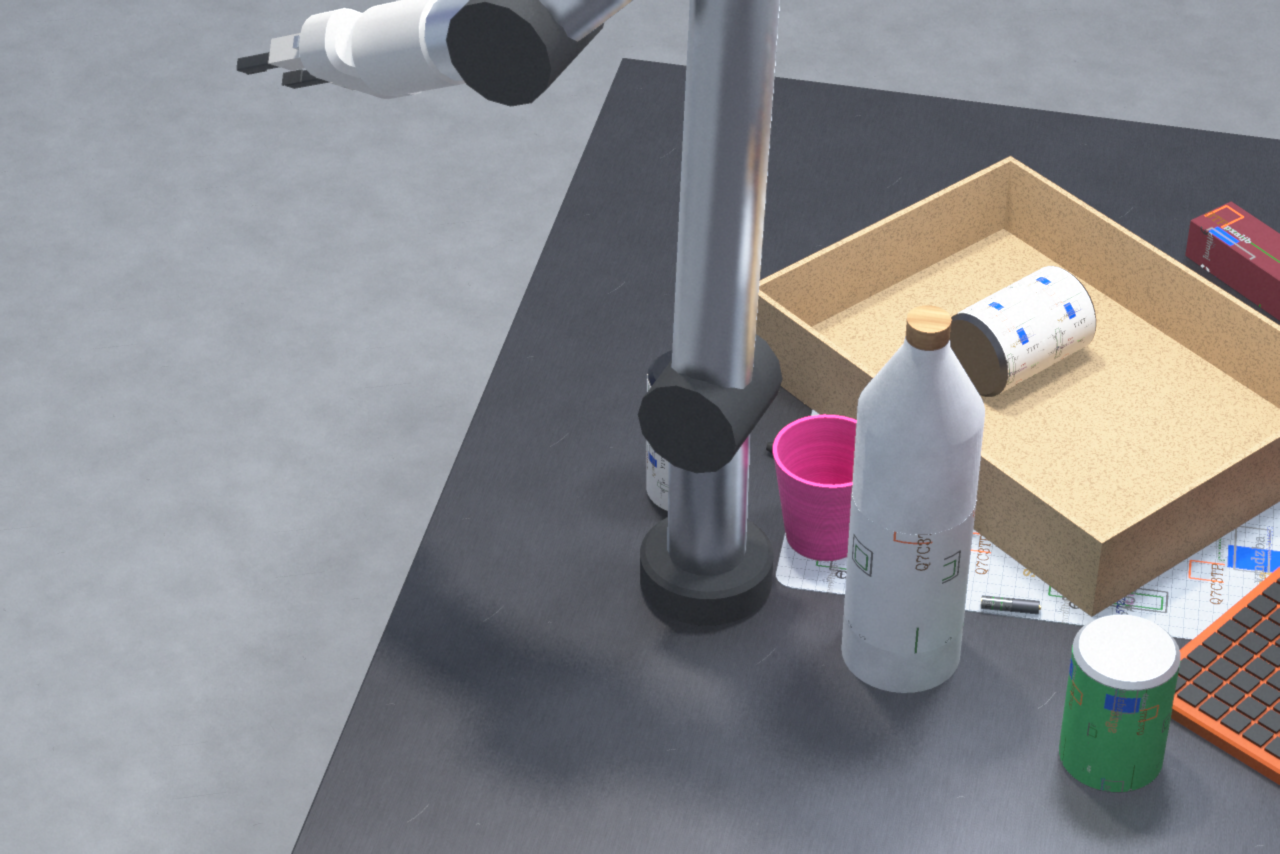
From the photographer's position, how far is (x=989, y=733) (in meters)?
2.125

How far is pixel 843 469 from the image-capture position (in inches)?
89.87

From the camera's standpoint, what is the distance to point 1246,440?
2373mm

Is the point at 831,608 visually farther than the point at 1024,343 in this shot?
No

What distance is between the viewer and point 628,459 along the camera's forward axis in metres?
2.358

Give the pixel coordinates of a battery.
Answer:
(1010, 604)

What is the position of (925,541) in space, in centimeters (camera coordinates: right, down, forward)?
(19.9, 8.0, 206.2)

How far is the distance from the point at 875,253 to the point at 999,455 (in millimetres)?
232

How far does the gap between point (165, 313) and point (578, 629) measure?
1.748 m

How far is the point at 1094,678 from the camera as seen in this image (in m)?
2.018

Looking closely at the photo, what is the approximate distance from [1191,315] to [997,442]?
21.2 centimetres

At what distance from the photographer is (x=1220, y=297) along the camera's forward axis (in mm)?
2406

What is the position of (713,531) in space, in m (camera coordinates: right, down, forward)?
(0.054, 0.077, 2.173)

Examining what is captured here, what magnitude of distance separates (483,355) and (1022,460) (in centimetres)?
150.7

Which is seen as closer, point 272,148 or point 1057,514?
point 1057,514

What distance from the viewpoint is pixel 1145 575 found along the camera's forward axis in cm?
223.9

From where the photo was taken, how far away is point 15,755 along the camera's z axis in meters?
3.223

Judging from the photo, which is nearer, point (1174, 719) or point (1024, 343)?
point (1174, 719)
